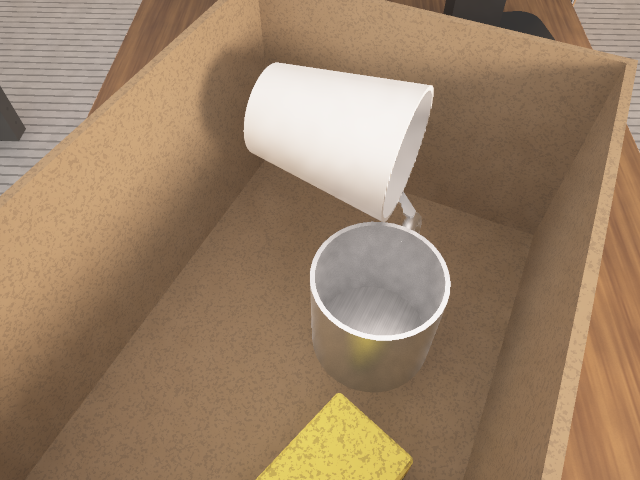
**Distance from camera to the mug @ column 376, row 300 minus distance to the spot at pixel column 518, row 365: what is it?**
roughly 11.2 cm

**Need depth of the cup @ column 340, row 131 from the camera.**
roughly 29.8 cm

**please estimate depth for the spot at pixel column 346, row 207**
roughly 45.6 cm

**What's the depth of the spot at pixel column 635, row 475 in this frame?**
roughly 32.7 cm

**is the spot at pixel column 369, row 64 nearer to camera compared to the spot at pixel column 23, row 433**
no

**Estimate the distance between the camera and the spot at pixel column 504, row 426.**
roughly 25.9 cm

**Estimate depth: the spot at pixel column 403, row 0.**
roughly 66.6 cm

